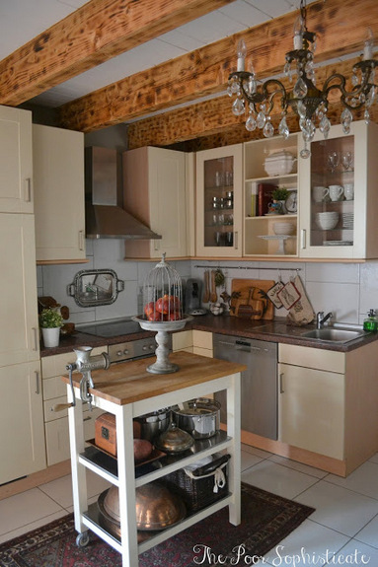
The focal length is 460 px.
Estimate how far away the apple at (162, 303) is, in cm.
223.1
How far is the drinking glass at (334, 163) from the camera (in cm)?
321.9
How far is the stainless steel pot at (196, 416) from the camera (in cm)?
242.6
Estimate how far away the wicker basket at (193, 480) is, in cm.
233.6
